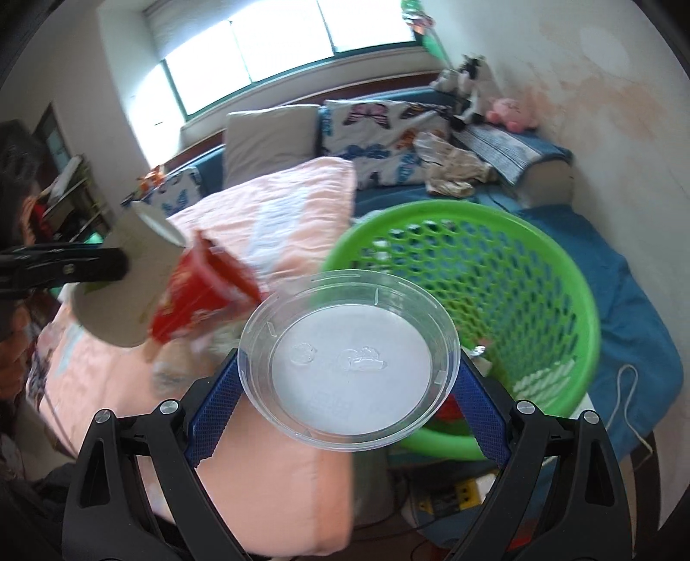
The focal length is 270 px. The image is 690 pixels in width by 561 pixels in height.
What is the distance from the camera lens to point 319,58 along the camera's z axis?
1510 millimetres

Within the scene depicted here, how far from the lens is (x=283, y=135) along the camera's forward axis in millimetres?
1102

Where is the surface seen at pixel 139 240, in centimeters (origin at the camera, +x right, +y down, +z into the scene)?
(-12.1, -2.2, 11.9)

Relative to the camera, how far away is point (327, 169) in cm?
51.0

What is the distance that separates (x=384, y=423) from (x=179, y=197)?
5.231 ft

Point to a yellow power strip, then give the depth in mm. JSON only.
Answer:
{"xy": [457, 492], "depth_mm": 275}

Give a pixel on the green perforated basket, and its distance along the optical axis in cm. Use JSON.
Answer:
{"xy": [496, 276], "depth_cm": 30.9}

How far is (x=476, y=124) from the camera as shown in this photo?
91.1cm

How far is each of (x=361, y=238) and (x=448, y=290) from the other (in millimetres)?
170

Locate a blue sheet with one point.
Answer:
[625, 302]

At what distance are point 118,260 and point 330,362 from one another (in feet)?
0.429

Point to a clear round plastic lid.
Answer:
[349,363]

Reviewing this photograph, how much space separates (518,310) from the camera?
0.288 meters

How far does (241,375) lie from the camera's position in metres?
0.098

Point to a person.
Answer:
[10,354]

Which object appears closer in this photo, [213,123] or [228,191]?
[228,191]

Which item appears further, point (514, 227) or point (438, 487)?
point (438, 487)

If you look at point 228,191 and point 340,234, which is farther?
point 228,191

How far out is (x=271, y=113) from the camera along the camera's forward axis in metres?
1.073

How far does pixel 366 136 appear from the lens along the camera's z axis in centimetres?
106.1

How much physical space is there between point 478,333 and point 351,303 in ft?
1.063

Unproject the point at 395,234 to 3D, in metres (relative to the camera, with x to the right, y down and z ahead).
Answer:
(0.056, -0.050, 0.303)
